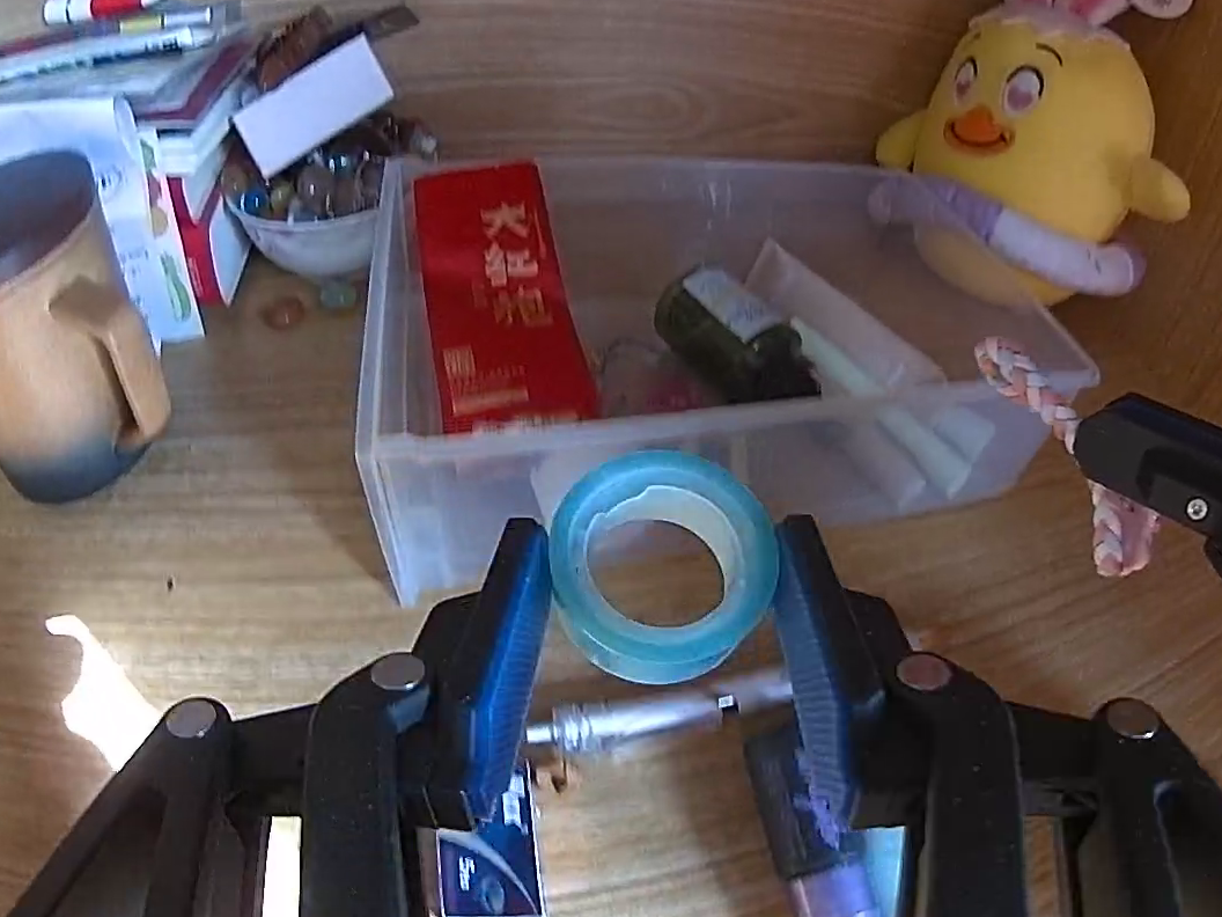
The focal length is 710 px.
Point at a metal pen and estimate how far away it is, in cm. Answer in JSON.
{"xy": [653, 717], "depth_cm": 18.9}
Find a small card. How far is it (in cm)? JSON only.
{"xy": [491, 867], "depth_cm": 14.8}
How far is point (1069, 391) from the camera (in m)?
0.24
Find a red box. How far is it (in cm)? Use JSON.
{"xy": [497, 300], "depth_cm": 26.6}
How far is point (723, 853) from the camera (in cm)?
16.5
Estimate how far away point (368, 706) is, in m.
0.07
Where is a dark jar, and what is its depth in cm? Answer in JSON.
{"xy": [734, 335], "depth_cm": 27.7}
